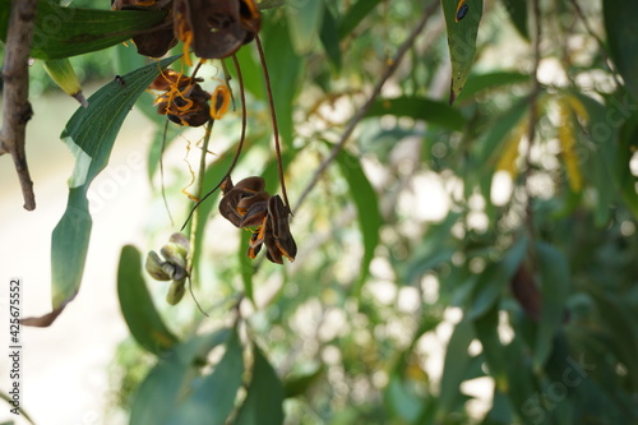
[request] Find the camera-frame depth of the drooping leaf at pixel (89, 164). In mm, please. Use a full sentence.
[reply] The estimated depth of the drooping leaf at pixel (89, 164) from the camera is 493 mm.
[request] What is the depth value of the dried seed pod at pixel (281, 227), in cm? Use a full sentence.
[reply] Seen from the camera, the dried seed pod at pixel (281, 227) lies at a depth of 47.1 cm.
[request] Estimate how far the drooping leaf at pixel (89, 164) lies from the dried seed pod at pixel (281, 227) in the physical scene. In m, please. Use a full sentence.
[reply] A straight line from the dried seed pod at pixel (281, 227) to the drooping leaf at pixel (89, 164) would be 0.089 m long.
